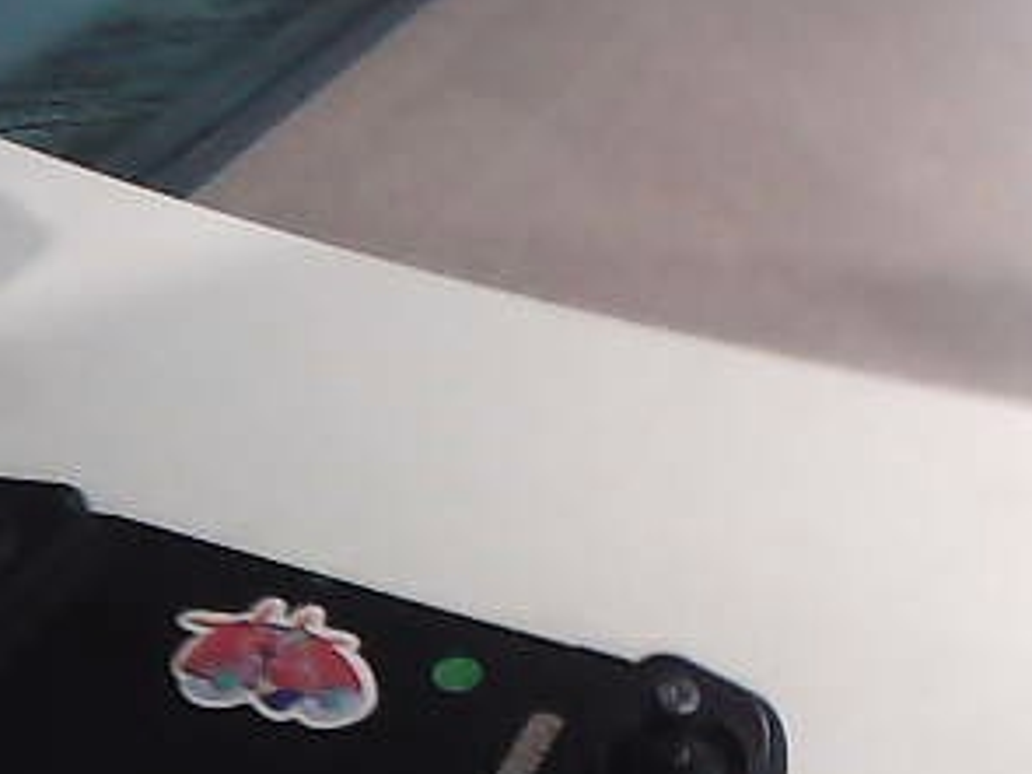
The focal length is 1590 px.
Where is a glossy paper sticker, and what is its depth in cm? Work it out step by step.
Location: (278, 656)
Opposite edges: (182, 646), (372, 675)
Size in the image = √((372 - 182)² + (675 - 646)²) = 192 px
Real size ≈ 4.1 cm
Distance from the camera = focal length × real size / size in the image = 1590 × 4.1 / 192 = 34.0 cm
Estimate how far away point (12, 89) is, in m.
1.664
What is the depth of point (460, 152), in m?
2.028
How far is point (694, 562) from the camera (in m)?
0.398
